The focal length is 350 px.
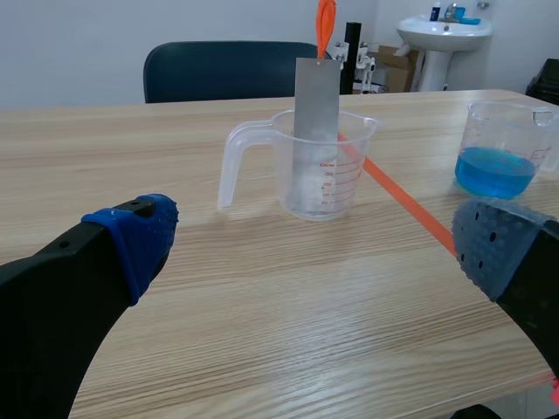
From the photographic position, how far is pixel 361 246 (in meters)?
0.304

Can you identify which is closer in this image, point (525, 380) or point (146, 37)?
point (525, 380)

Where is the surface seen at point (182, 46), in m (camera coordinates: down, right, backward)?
(-0.366, -0.215, -0.739)

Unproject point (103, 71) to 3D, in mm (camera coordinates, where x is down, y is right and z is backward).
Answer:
(-496, -613, -1165)

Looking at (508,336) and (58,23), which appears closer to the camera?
(508,336)

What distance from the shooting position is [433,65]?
91.84 inches

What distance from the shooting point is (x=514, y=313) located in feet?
0.288

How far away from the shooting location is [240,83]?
2.611 ft

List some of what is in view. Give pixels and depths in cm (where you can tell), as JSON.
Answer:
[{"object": "clear plastic measuring cup", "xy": [319, 175]}, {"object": "grey metal strip", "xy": [317, 96], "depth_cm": 33.6}]

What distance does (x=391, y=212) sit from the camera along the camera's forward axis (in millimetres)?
351

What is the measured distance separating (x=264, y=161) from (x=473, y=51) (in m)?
2.592

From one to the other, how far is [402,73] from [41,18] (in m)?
2.200

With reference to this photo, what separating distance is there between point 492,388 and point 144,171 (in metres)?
0.383

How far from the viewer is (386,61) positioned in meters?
2.465

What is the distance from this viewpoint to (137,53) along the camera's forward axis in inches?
47.73

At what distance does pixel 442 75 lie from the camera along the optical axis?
7.851 ft

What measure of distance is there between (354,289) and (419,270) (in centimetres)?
6.3
